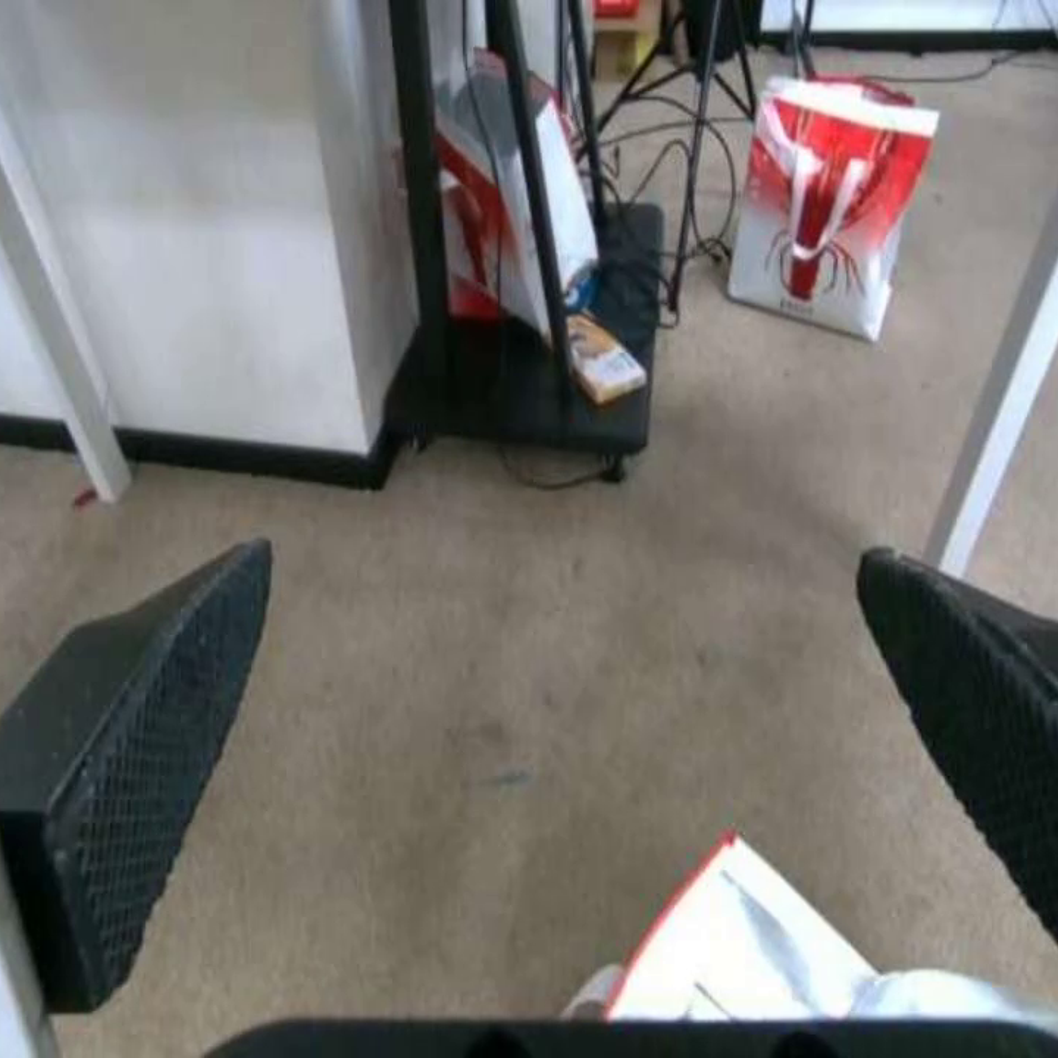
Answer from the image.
Can you estimate how wide the bag seen at [838, 156] actually is?
10.1 inches.

the depth at the bag seen at [838, 156]?
46.0 inches.

